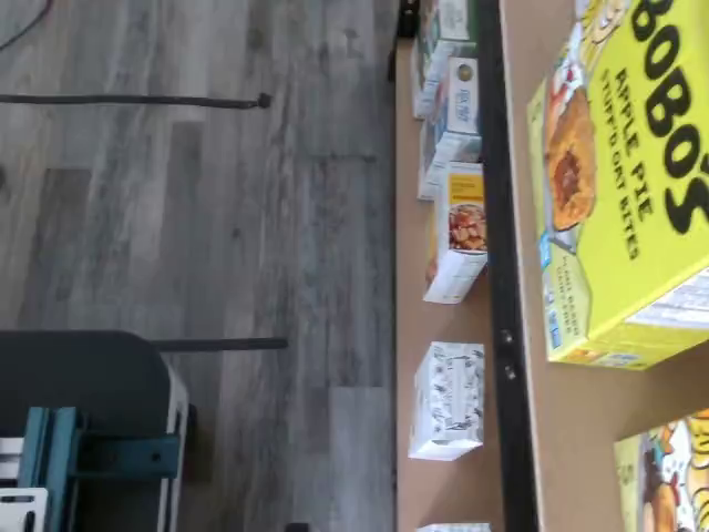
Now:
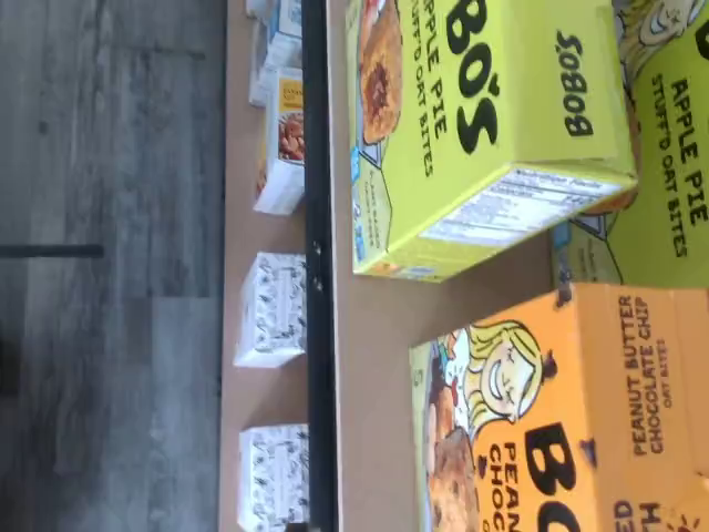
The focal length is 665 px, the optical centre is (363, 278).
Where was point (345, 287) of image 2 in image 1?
[539, 376]
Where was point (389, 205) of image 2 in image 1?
[587, 290]
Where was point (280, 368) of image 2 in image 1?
[457, 462]
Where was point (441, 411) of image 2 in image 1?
[659, 511]
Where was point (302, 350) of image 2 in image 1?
[481, 443]
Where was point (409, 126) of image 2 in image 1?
[607, 210]
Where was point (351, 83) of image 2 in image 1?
[537, 173]
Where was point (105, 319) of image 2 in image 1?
[288, 408]
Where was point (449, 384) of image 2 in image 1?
[667, 481]
